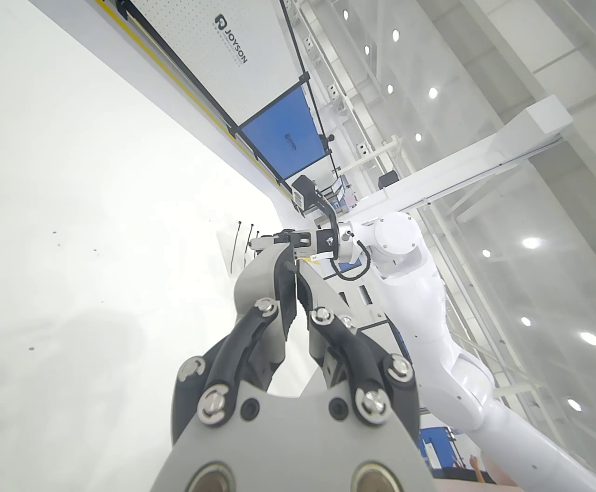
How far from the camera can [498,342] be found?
11.919ft

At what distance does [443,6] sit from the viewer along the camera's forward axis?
254.7 cm

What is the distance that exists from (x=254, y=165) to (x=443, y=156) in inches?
116.27

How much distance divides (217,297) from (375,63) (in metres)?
5.232

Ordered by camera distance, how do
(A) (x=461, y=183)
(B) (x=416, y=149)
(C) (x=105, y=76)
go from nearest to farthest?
(C) (x=105, y=76) → (A) (x=461, y=183) → (B) (x=416, y=149)

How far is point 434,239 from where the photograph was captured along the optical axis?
4.005 meters

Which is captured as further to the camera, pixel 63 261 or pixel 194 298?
pixel 194 298

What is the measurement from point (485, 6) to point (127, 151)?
3.775 m

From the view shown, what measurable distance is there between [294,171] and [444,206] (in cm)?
283.3

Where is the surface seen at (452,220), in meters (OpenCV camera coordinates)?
(2.983, -0.501, 3.790)

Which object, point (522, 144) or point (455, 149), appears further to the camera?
point (455, 149)

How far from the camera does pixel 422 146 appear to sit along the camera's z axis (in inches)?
139.79

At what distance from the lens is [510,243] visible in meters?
2.968

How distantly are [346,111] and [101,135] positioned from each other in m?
4.765

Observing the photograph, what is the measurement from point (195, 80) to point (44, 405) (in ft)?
7.519

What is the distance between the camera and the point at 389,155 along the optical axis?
3930 mm

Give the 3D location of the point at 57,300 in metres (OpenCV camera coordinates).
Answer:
(-0.177, 0.040, 0.158)

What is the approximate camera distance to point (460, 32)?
2.488 metres

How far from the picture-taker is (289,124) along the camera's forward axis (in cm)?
228.8

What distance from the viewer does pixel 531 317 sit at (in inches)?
120.98

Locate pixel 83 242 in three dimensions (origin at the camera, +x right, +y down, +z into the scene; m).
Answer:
(-0.186, -0.005, 0.187)

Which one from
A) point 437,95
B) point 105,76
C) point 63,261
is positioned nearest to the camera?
point 63,261

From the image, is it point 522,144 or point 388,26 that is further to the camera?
point 388,26
